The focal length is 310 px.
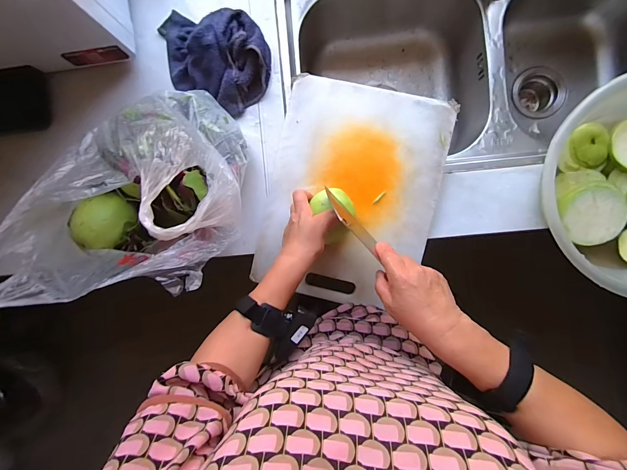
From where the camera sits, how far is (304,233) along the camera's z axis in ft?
1.410

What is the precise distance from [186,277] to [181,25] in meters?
0.460

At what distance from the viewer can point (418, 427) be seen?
0.821ft

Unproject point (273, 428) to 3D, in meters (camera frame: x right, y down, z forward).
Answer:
(-0.029, 0.143, 0.232)

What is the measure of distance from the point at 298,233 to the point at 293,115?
0.226 m

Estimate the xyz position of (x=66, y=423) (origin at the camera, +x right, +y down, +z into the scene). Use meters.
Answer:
(-1.088, 0.832, 1.385)

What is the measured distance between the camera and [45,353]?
124.4 centimetres

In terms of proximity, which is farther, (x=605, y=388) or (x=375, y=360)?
(x=605, y=388)

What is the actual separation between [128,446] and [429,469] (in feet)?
0.755

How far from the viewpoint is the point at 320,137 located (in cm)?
52.9

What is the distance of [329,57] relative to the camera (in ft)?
2.296

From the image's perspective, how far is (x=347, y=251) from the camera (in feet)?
1.752

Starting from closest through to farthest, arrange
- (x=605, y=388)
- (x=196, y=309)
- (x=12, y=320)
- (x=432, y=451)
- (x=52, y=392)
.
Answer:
(x=432, y=451) → (x=605, y=388) → (x=12, y=320) → (x=52, y=392) → (x=196, y=309)

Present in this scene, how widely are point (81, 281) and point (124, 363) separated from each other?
1.428 meters

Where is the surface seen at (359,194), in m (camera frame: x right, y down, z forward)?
(0.077, -0.067, 0.522)

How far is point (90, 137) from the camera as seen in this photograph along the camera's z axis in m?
0.449

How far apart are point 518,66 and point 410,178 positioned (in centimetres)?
43.0

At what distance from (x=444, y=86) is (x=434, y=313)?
561 millimetres

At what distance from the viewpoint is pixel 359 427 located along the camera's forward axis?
9.64 inches

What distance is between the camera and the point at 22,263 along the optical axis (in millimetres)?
358

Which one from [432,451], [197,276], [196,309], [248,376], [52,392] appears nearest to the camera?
[432,451]

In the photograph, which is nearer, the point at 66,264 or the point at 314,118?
the point at 66,264

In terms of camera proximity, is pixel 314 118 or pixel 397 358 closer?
pixel 397 358
